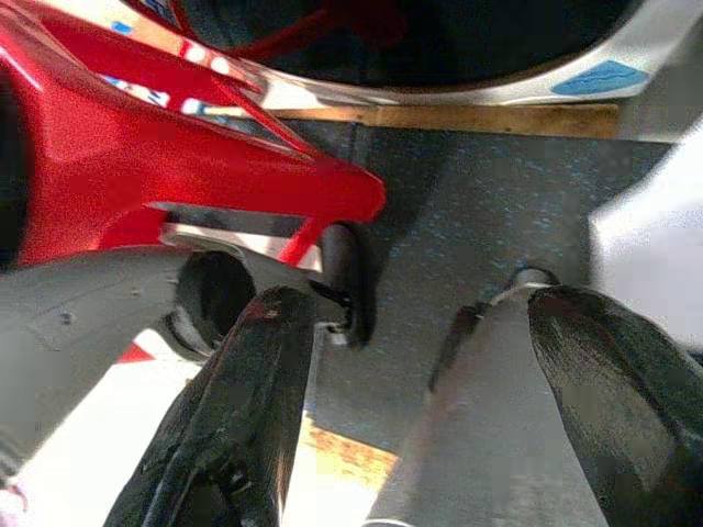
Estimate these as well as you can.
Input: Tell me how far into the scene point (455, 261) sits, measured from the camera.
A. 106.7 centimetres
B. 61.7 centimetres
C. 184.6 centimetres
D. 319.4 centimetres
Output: B.
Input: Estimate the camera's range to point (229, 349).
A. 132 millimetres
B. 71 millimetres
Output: B.
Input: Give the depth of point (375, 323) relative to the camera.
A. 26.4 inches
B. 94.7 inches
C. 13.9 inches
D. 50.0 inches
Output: A.
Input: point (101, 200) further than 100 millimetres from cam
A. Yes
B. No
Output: A.
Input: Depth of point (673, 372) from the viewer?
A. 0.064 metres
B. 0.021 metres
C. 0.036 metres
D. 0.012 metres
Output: A.
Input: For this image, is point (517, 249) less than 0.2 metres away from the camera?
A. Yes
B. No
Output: B.
